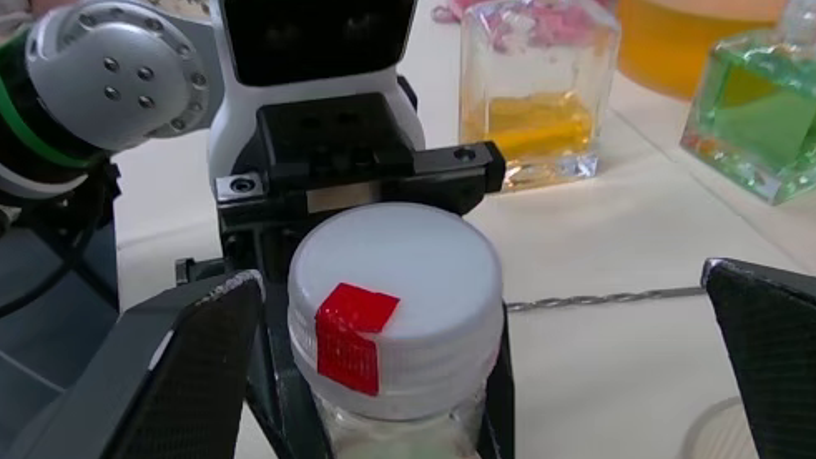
The estimated depth of the cap at x=394, y=283 from the camera is 4 in.
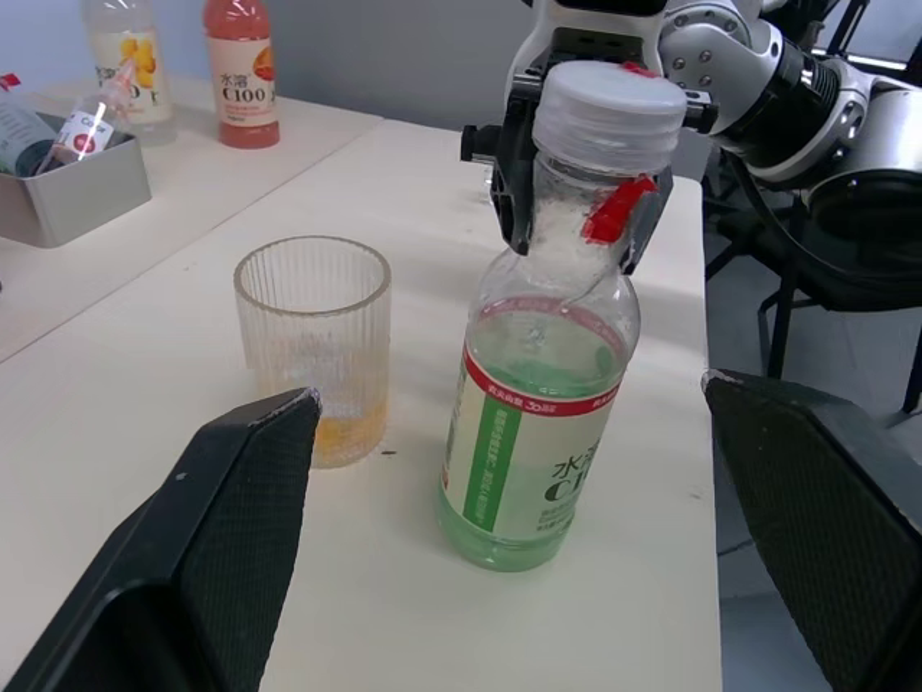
The estimated depth of the juice bottle at x=248, y=114 from the camera is 23 in.
